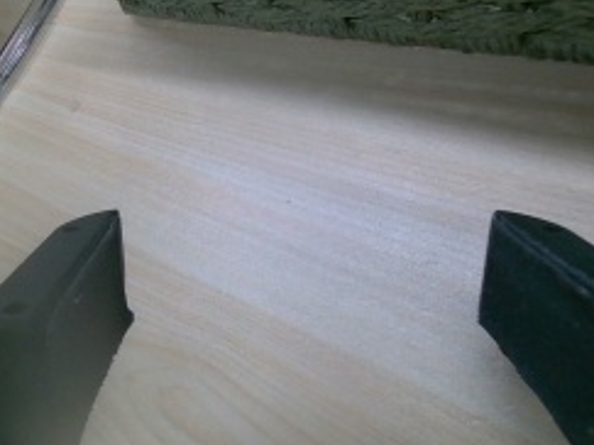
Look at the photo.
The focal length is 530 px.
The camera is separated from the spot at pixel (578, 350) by 75 mm.
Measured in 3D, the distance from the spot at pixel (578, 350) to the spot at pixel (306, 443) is 77 mm.
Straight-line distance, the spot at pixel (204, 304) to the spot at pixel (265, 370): 29 mm.
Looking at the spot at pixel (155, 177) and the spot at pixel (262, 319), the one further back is the spot at pixel (155, 177).
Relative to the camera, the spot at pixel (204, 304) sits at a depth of 159 mm.
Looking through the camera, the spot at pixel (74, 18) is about 249 mm away.
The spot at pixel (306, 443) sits 132 mm from the camera.
